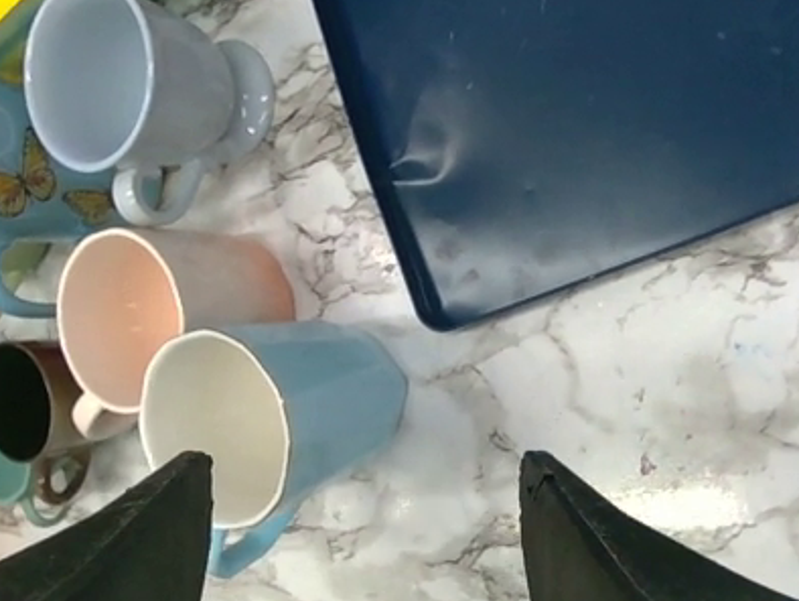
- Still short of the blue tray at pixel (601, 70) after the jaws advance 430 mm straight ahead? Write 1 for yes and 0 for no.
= 0
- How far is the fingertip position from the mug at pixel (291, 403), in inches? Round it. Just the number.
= 6
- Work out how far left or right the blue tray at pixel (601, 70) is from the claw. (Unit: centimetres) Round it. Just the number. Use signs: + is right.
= 9
